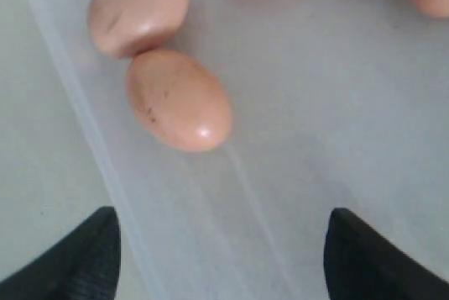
1. Work out how the tool tip must move in its own frame to touch the brown egg at (x=139, y=4).
Left by 39 mm / up by 58 mm / forward by 99 mm
